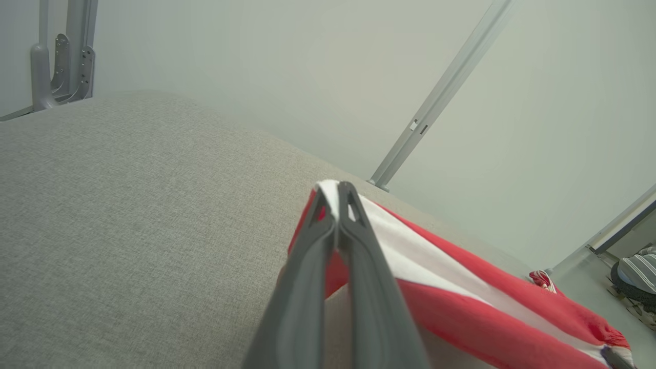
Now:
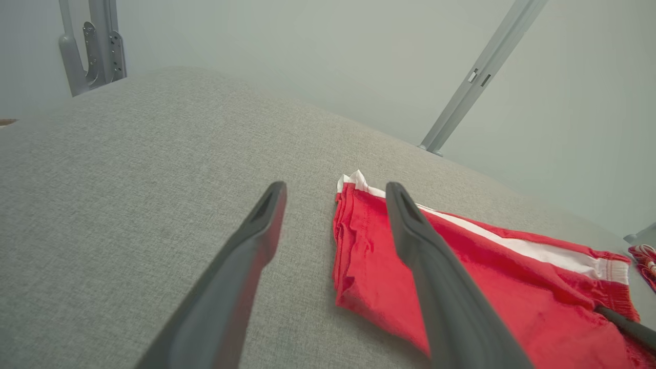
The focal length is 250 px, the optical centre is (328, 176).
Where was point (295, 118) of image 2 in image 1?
[256, 146]
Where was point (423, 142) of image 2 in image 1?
[373, 177]
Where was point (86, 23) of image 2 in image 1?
[60, 35]
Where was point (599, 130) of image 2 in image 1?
[513, 177]
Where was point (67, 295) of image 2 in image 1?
[52, 268]
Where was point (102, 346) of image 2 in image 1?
[80, 307]
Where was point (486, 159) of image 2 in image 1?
[424, 195]
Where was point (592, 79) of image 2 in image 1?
[505, 135]
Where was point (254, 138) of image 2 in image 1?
[219, 159]
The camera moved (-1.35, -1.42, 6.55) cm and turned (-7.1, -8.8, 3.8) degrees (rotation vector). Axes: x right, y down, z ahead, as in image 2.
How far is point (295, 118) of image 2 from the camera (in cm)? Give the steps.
In image 1: (256, 146)
Lens distortion: small
Corrected for the turn = (256, 146) rotated by (7.1, 8.8, -3.8) degrees = (292, 119)
Parallax in x = 292 - 295 = -3 px, too small to triangulate
Estimated depth ≈ 36.1 cm
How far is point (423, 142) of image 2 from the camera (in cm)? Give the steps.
In image 1: (373, 177)
Lens distortion: small
Corrected for the turn = (373, 177) rotated by (7.1, 8.8, -3.8) degrees = (414, 141)
Parallax in x = 414 - 423 = -9 px, too small to triangulate
Estimated depth ≈ 77.9 cm
